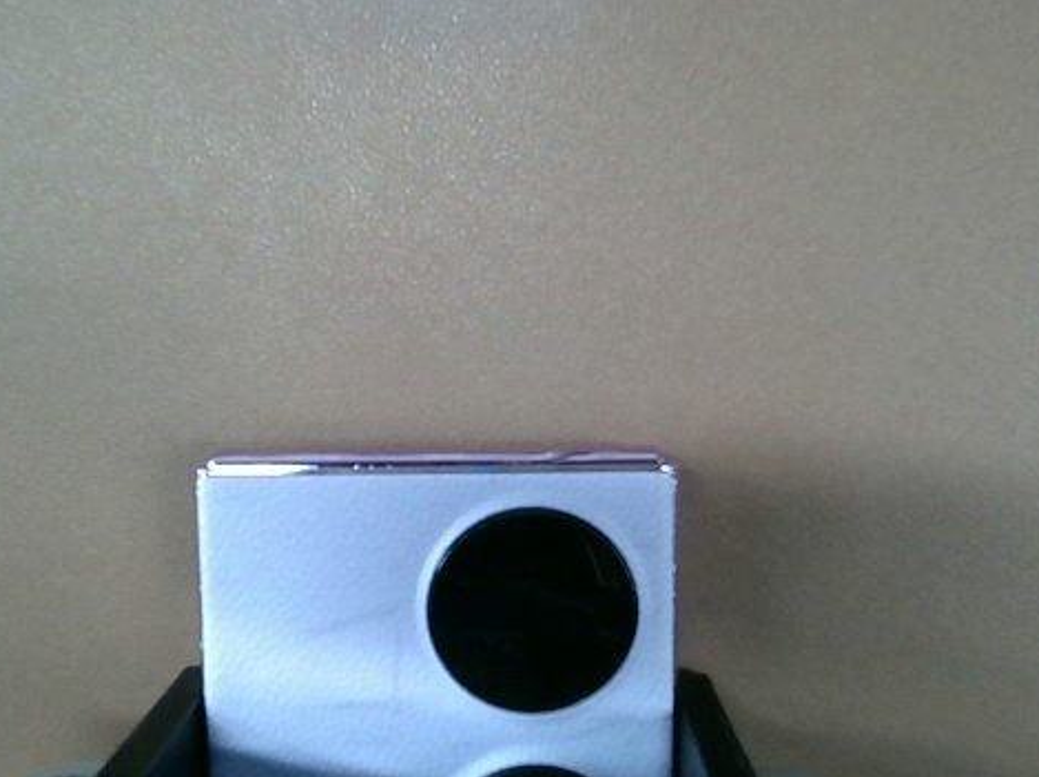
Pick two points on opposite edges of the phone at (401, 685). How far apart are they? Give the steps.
True size ≈ 7.2 cm
Edge pixels: (204, 685), (672, 685)
Size in pixels = 672 − 204 = 468 px
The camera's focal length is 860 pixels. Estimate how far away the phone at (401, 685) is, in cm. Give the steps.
Distance from the camera = focal length × true size ÷ size in pixels = 860 × 7.2 ÷ 468 = 13.2 cm
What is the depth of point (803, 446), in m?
0.146
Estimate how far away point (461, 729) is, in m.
0.132
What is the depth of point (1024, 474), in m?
0.145
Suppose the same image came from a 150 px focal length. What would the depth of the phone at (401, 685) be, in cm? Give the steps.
Distance from the camera = focal length × true size ÷ size in pixels = 150 × 7.2 ÷ 468 = 2.3 cm
